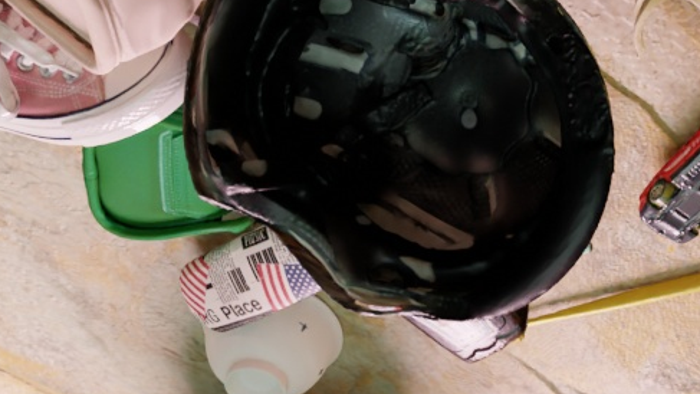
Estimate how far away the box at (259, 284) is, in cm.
98.5
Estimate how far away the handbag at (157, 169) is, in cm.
93.1
